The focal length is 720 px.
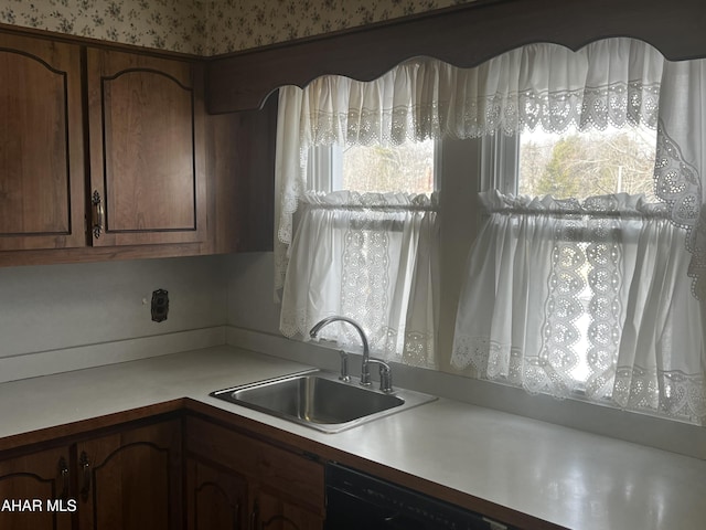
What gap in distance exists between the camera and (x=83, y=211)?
2.48 metres

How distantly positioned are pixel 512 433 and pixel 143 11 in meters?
1.97

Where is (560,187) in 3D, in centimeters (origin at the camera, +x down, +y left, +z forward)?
(-23, -62, 212)

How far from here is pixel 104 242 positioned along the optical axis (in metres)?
2.53

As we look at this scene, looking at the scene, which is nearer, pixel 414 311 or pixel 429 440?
pixel 429 440

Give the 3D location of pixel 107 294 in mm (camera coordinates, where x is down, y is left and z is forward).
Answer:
(119, 1002, 2930)

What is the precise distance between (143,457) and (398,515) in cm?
101

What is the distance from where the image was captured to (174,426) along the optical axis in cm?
249

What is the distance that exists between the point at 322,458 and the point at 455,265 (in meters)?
0.78

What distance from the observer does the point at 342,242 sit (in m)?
2.71

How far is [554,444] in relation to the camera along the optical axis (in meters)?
2.01

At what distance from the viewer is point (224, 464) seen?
2.38 meters

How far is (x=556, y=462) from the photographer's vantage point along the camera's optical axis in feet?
6.17

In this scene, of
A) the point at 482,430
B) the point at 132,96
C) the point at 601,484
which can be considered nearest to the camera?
the point at 601,484

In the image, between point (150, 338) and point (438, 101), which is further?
point (150, 338)

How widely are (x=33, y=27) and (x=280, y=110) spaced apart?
0.92m

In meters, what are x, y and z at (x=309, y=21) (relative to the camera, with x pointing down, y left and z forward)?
(-0.83, 0.15, 2.45)

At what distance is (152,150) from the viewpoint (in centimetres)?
265

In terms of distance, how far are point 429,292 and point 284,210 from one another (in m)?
0.75

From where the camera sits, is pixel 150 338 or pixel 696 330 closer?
pixel 696 330

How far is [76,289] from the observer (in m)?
2.83

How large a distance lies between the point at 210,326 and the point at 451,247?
1.39 m

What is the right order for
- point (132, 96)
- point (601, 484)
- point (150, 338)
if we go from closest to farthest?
point (601, 484)
point (132, 96)
point (150, 338)
